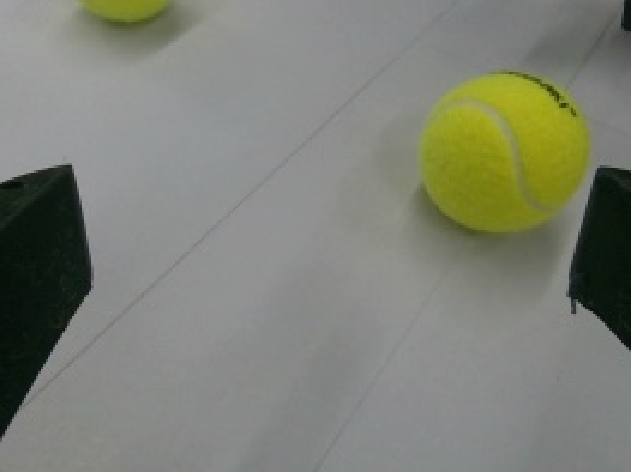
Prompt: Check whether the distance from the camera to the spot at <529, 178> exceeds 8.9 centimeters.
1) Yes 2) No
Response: 1

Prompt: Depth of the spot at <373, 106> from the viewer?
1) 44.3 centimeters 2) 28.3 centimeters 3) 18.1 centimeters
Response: 2

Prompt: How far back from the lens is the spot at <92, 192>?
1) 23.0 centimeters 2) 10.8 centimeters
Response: 1

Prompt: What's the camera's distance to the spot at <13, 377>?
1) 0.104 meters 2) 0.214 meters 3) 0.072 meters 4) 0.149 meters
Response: 3

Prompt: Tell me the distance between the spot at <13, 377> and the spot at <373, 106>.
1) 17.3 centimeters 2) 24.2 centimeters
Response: 2

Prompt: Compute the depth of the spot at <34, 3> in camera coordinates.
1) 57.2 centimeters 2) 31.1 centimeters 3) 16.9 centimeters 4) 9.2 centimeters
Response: 2

